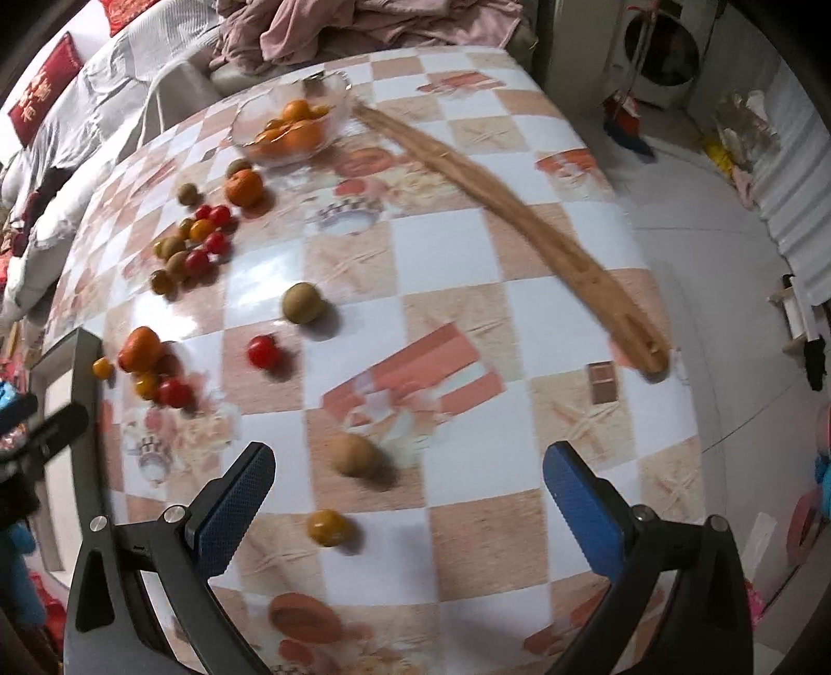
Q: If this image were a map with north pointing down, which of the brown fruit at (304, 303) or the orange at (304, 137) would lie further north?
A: the brown fruit
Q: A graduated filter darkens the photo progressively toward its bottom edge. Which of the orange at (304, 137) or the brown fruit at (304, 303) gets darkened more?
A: the brown fruit
